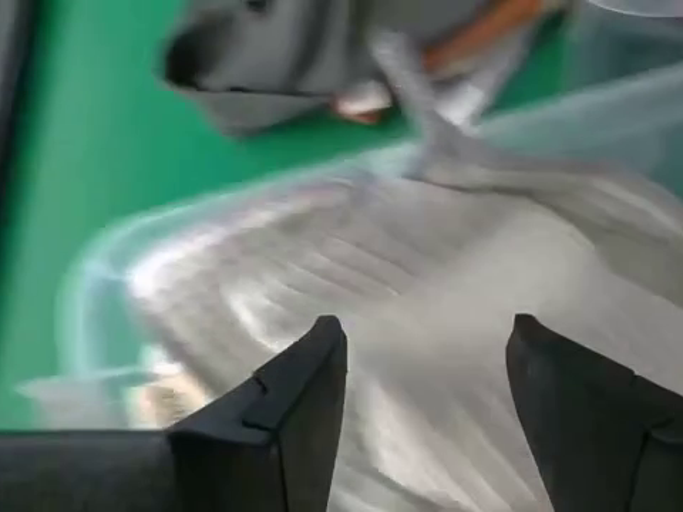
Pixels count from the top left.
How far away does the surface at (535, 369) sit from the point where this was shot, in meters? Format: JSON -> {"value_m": 0.085}
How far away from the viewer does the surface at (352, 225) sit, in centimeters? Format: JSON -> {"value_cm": 14.1}
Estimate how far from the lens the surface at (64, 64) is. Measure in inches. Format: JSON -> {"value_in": 15.2}
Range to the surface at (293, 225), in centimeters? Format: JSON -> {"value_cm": 14.3}
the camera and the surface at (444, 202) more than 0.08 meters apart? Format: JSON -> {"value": true}
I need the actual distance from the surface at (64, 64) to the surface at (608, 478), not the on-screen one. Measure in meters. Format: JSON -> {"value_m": 0.452}
